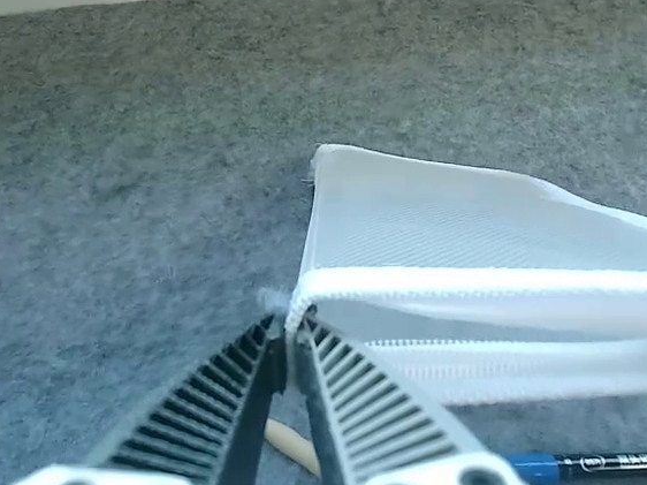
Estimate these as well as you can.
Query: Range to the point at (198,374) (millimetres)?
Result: approx. 101 mm
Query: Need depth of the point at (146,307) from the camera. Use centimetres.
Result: approx. 28.5 cm
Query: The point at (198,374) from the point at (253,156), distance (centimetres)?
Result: approx. 25.7 cm
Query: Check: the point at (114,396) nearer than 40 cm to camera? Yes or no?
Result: yes
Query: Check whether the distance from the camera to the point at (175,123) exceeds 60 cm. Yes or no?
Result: no
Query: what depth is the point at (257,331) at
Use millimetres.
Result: approx. 120 mm
